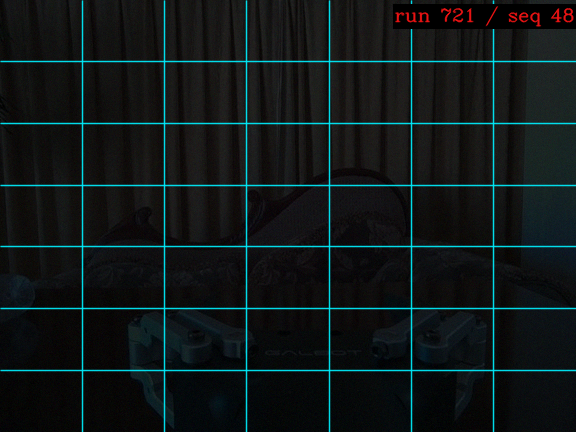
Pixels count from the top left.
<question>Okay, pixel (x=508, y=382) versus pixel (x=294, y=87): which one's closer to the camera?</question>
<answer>pixel (x=508, y=382)</answer>
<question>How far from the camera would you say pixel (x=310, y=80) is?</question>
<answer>around 7.6 feet</answer>
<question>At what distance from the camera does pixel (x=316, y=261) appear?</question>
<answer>around 5.1 feet</answer>
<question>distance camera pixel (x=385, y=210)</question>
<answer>around 5.8 feet</answer>
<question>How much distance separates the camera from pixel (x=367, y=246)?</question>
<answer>around 5.1 feet</answer>
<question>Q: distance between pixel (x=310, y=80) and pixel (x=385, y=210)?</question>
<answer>around 3.6 feet</answer>
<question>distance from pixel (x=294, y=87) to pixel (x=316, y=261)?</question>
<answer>around 4.3 feet</answer>
